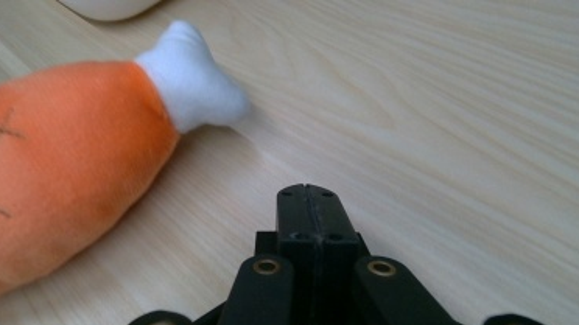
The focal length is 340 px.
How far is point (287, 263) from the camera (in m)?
0.071
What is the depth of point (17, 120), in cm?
11.2
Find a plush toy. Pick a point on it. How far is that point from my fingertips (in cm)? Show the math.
Where the fingertips would meet: at (296, 212), depth ≈ 11.2 cm
Plush toy: at (58, 139), depth ≈ 11.2 cm
Forward = object depth - fingertip depth = 11.2 - 11.2 = 0.0 cm
Right of the fingertips ≈ -8.0 cm
Down from the fingertips ≈ -2.4 cm
Total distance = √(forward² + right² + down²) = √(0.0² + (-8.0)² + (-2.4)²) = 8.4 cm
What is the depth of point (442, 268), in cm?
12.8
